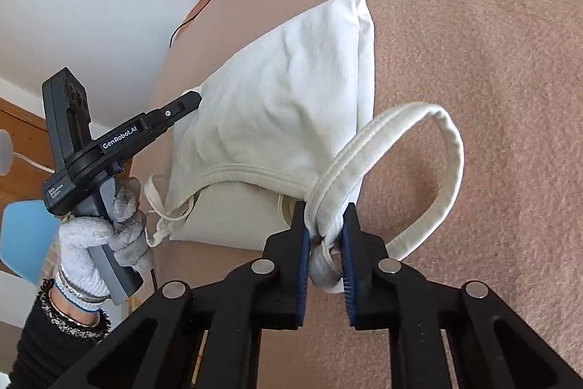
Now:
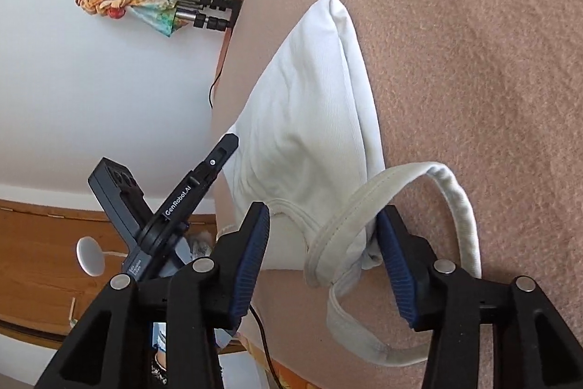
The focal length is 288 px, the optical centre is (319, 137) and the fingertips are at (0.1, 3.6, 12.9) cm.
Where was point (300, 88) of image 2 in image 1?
[308, 64]
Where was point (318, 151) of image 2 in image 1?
[326, 129]
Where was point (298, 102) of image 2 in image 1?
[305, 76]
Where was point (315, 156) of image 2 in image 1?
[320, 132]
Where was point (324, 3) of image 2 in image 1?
out of view
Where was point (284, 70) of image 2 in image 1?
[286, 42]
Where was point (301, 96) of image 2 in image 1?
[310, 72]
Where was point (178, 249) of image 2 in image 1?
[103, 188]
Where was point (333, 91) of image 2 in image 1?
[351, 81]
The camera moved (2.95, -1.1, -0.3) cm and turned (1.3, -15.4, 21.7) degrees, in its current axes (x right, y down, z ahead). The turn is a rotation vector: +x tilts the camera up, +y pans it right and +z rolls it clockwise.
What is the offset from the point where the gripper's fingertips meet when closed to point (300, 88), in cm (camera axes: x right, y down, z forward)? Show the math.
Match in image 1: (308, 64)
Lens distortion: small
Without the rotation = (308, 64) rotated by (-1.3, 15.4, -21.7) degrees = (359, 65)
Shift in x = 359 - 300 = 59 px
Pixels from centre = 359 - 319 = 40 px
Depth = (focal length * move right - pixels from centre * move ahead) / shift = (288 * 2.95 - 40 * (-0.3)) / 59 = (849.6 - (-12)) / 59 = 861.6 / 59 = 14.6 cm
Right of the camera = (x - centre x) * depth / focal length = (300 - 319) * 14.6 / 288 = -1.0 cm
Down from the camera = (y - centre y) * depth / focal length = (88 - 137) * 14.6 / 288 = -2.5 cm
Offset = (right, down, depth) - fingertips = (-1.0, -2.5, 14.6) - (0.1, 3.6, 12.9) = (-1.1, -6.1, 1.7) cm
Between the fingers? no
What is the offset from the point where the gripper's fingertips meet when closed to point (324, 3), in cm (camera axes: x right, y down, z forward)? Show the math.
Match in image 1: out of view, so can't triangulate
Depth by eye: about 15.2 cm
Right of the camera: about 0.2 cm
Down from the camera: about -7.6 cm
Offset = (right, down, depth) - fingertips = (0.2, -7.6, 15.2) - (0.1, 3.6, 12.9) = (0.1, -11.2, 2.3) cm
Between the fingers? no
